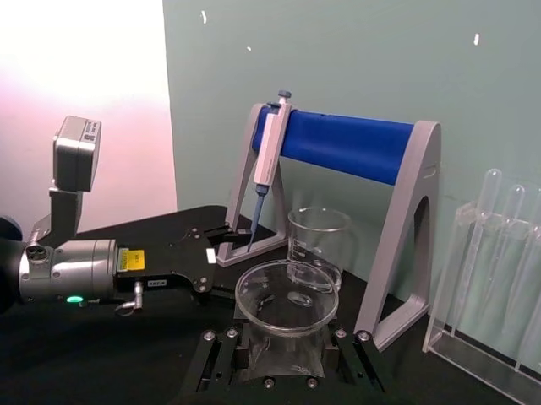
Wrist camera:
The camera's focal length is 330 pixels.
Operator: Camera distance of point (396,337)? Round it.
Robot: Approx. 16 inches.
Operator: Which has the lower depth value, the pipette at (269,156) or point (200,176)?
Robot: The pipette at (269,156).
Operator: Compute the depth of point (425,205) in camera coordinates. Round it.
Robot: Approx. 15 inches.
Operator: Please give distance of the pipette at (269,156) from point (200,176). Round it.
Robot: Approx. 20 inches.
Operator: I need the actual distance from point (79,130) to point (425,205), not the on-screen one. Round it.
Robot: Approx. 14 inches.
Operator: What is the distance between the camera and point (96,80)? Round it.
Robot: Approx. 34 inches.
Operator: Find the depth of point (335,361). Round it.
Robot: Approx. 6 inches.
